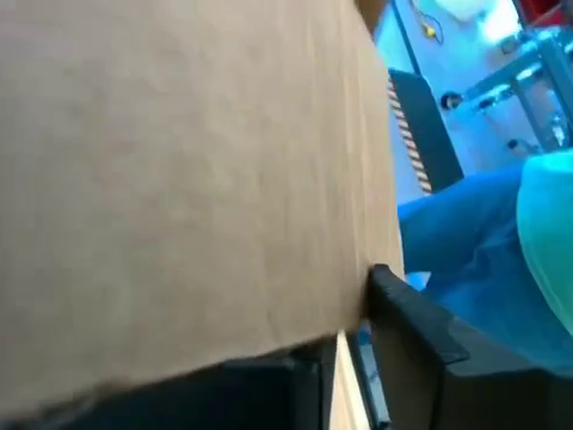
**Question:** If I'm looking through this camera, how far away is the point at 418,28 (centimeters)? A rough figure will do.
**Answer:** The depth is 269 cm.

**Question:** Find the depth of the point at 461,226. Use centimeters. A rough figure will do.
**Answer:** 83 cm, roughly.

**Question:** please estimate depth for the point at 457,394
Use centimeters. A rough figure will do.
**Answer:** The camera is 5 cm from the point at 457,394.

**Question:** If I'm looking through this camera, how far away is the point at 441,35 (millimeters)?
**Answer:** Close to 2869 mm.

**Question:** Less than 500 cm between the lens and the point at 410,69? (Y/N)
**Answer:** Y

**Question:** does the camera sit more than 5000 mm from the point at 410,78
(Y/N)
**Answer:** N

